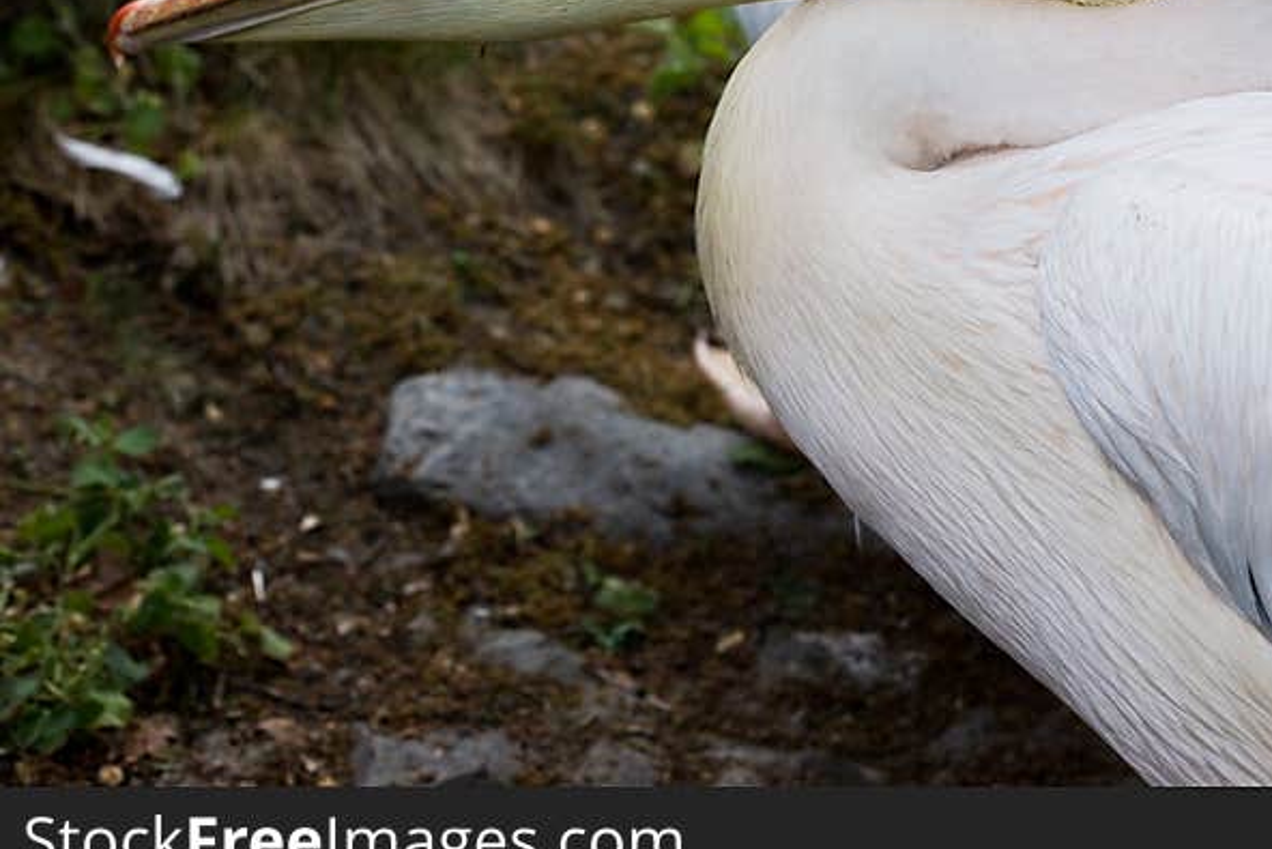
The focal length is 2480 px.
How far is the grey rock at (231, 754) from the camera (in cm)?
304.9
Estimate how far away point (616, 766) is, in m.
3.141
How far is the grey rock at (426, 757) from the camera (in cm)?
310.0
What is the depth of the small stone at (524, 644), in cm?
330.3
